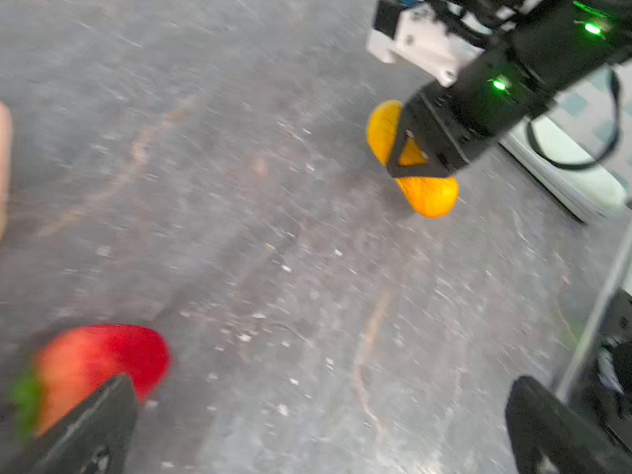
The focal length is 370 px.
Does the strawberry at [91, 354] lie closer than 10cm to the tips of the claw?
No.
Give the along-axis distance from the fingertip plane to the yellow fruit. Give it in cm. Just the number.
25.3
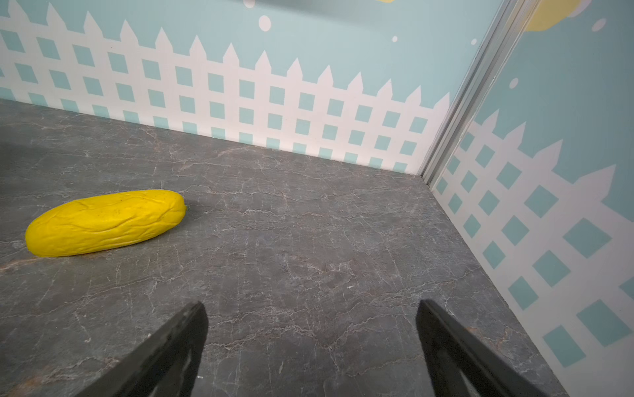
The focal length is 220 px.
Does the yellow oblong fruit lie closer than 50cm to the tips of the claw?
Yes.
